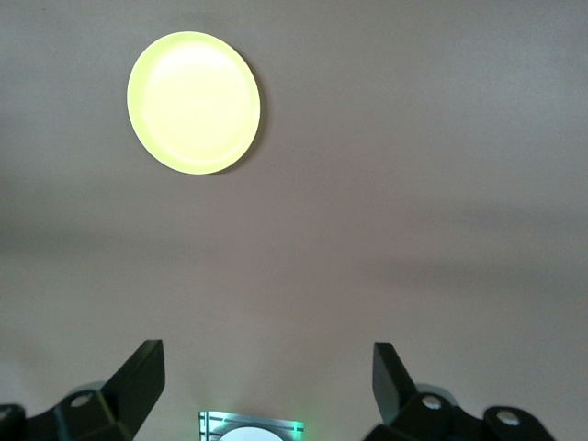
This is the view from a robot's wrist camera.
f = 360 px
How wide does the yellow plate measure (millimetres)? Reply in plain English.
It measures about 185 mm.
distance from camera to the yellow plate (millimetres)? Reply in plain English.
Looks like 492 mm.
